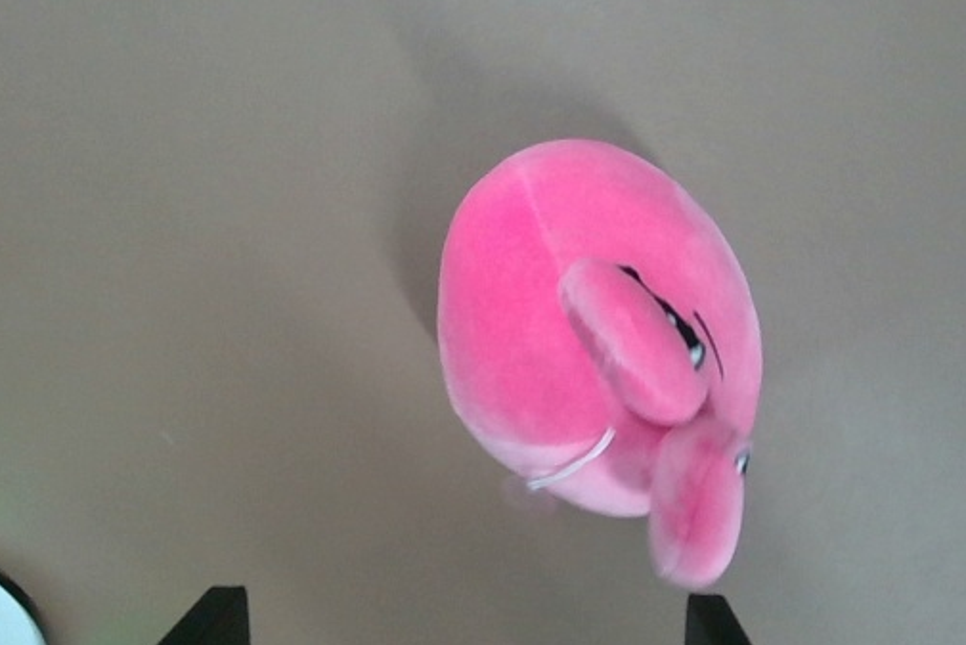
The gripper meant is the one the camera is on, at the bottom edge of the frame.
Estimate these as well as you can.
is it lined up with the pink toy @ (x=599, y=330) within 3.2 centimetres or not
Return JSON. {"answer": false}
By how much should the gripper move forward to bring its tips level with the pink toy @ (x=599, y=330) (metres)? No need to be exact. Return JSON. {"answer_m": 0.08}
